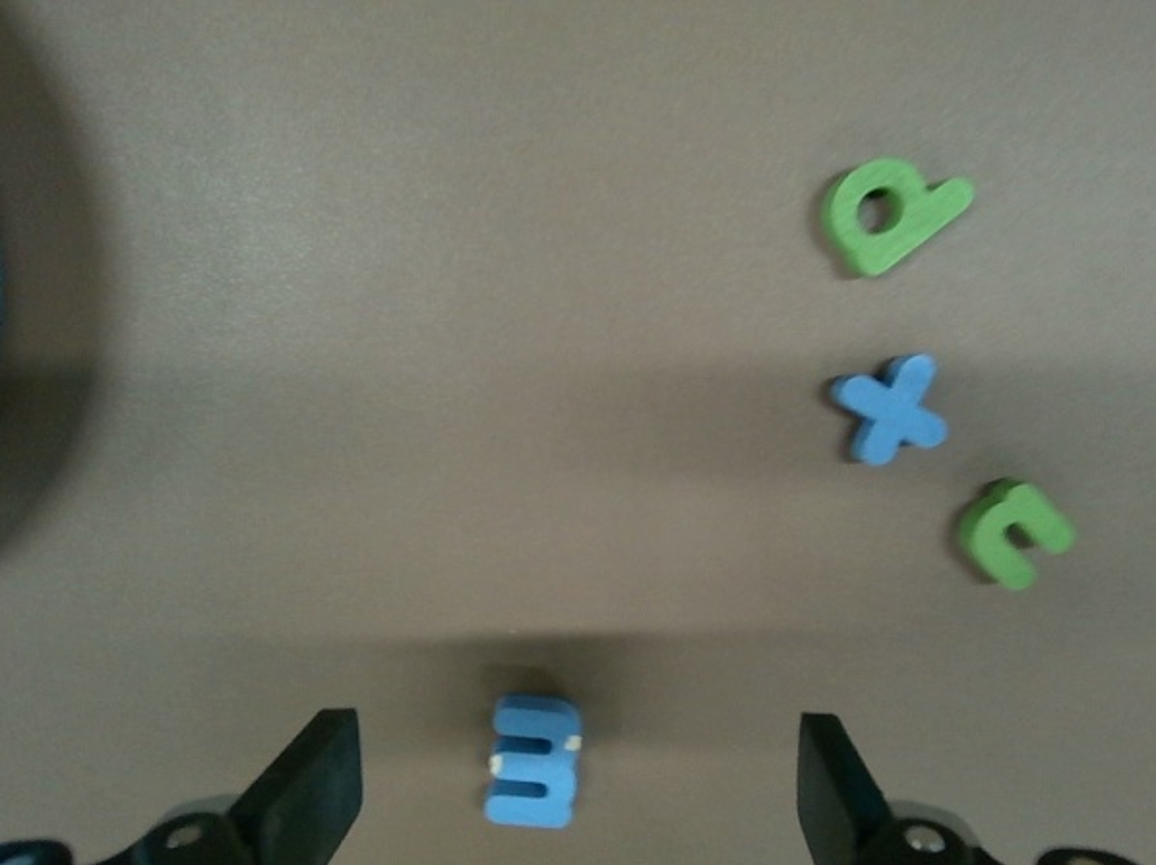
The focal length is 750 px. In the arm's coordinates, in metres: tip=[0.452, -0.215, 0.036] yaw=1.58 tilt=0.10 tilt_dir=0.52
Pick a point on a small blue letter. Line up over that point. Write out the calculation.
Small blue letter: pixel (537, 761)
Going straight down, the gripper lands at: (580, 669)
Gap right in the picture ≈ -0.013 m
Gap up in the picture ≈ -0.025 m
Picture right, in the arm's axes = (cos(yaw), sin(yaw)) = (cos(1.58), sin(1.58)) = (-0.009, 1.000)
Picture up, in the arm's axes = (-sin(yaw), cos(yaw)) = (-1.000, -0.009)
Move = gap right × picture right + gap up × picture up = -0.013 × (-0.009, 1.000) + (-0.025) × (-1.000, -0.009) = (0.025, -0.013) m
Target = tip + move = (0.452, -0.215) + (0.025, -0.013) = (0.477, -0.228) m
Length of the move = √(0.025² + (-0.013)²) = 0.028 m
Already lined up (within 0.02 m)? 0.028 ≥ 0.02, so no
